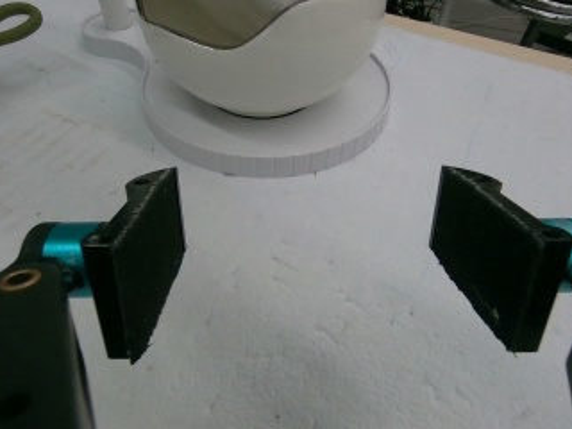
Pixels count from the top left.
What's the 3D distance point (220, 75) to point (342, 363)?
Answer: I'd say 5.5 inches.
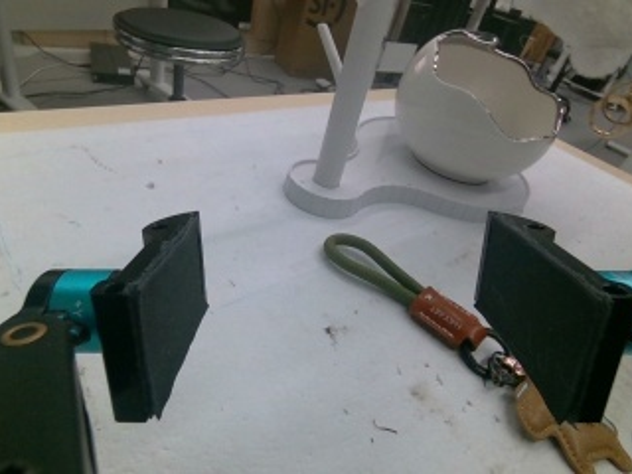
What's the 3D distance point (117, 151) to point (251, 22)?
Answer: I'd say 107.6 inches.
